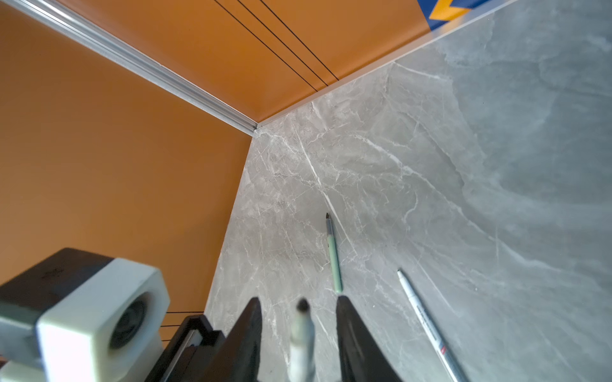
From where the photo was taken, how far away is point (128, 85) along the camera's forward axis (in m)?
0.591

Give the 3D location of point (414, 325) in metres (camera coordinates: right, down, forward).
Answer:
(0.129, 0.146, 0.240)

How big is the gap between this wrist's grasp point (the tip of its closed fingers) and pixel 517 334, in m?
0.218

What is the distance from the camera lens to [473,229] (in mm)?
227

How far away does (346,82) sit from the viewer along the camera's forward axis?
1.526 feet

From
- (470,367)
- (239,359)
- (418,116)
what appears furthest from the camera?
(418,116)

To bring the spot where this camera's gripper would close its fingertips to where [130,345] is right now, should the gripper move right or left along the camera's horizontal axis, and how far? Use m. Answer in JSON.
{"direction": "left", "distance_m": 0.067}

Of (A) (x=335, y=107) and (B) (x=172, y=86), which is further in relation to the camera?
(B) (x=172, y=86)

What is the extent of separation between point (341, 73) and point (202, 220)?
0.574 m

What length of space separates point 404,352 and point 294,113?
0.517 meters

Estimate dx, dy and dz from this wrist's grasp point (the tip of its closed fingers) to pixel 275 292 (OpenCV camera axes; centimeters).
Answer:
(-4.9, 14.8, 33.5)

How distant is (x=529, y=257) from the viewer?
0.192 meters

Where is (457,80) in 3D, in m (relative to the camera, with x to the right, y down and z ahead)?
(0.212, -0.133, 0.286)

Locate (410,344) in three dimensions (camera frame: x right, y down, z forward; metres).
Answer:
(0.124, 0.164, 0.238)

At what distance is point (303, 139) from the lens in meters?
0.513

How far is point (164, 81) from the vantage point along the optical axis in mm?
632

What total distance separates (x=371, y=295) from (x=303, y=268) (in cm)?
13.9

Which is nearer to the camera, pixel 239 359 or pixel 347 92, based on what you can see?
pixel 239 359

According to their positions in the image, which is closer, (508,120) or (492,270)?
(492,270)

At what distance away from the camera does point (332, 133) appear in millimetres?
443

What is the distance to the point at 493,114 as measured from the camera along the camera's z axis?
244 millimetres

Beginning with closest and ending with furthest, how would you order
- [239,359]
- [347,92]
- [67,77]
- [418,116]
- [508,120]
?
[239,359] < [508,120] < [418,116] < [347,92] < [67,77]

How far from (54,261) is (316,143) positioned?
42.6 cm

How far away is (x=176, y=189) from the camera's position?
0.655 meters

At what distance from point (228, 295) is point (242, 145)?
0.460 meters

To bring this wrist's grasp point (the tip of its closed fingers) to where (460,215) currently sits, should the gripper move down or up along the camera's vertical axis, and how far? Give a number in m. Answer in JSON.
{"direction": "up", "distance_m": 0.020}

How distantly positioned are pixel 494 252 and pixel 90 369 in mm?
295
